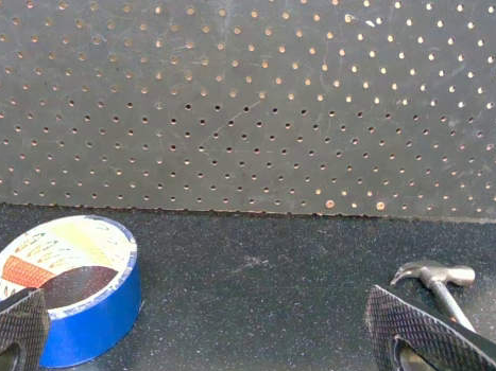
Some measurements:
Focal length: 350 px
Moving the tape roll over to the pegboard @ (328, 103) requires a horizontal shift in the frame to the right.
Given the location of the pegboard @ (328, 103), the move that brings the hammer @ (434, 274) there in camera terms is 7.3cm to the left, 14.2cm up and 3.2cm forward.
